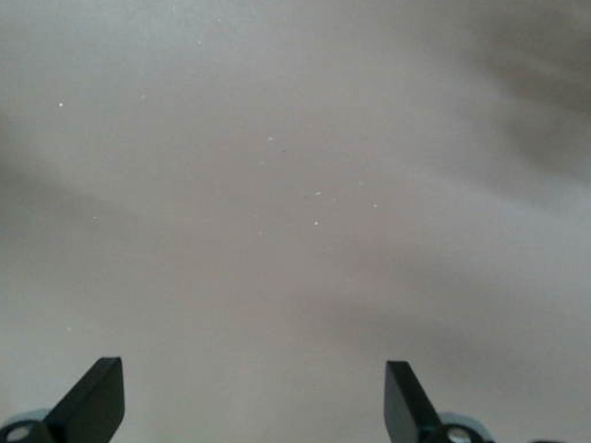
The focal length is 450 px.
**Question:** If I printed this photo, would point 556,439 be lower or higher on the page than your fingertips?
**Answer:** lower

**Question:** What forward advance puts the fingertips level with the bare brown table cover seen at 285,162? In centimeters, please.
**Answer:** 40.0

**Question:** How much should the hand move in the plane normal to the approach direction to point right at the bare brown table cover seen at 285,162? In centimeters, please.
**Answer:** right by 1.2 / up by 7.2

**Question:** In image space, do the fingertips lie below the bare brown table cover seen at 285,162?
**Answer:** yes

